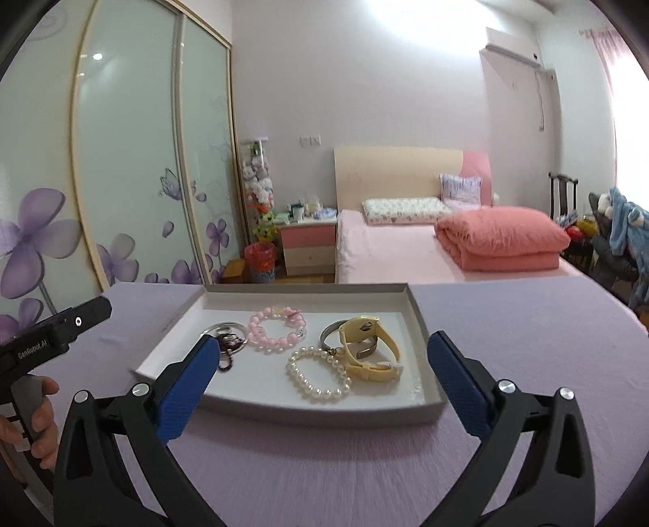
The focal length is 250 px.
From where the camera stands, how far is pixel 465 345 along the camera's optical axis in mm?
257

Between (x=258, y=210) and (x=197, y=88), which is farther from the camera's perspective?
(x=258, y=210)

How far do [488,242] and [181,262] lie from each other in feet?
5.400

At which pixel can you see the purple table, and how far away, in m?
(507,324), 0.274 m

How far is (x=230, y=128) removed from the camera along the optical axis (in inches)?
74.85

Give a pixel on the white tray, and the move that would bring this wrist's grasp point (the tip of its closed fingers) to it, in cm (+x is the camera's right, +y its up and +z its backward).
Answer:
[284, 410], offset (-3.3, -8.2, -4.7)

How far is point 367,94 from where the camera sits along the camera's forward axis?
1.793 m

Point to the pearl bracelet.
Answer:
(319,375)

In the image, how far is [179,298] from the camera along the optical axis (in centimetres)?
41.3

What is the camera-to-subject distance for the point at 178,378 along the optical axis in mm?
70

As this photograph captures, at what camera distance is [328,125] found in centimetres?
193.0

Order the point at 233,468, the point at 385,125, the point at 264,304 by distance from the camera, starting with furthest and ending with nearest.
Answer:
the point at 385,125, the point at 264,304, the point at 233,468

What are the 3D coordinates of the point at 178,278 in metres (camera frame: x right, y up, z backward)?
(-0.859, -0.090, -1.299)

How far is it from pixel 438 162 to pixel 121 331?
2316 millimetres

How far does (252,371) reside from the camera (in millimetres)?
252

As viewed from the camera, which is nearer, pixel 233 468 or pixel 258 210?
pixel 233 468

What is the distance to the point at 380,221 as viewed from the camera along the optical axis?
1.728 m

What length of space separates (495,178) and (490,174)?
140 mm

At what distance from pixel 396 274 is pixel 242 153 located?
1.680 meters

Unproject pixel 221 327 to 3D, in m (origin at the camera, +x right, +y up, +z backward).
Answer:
(-0.145, -0.090, -0.326)
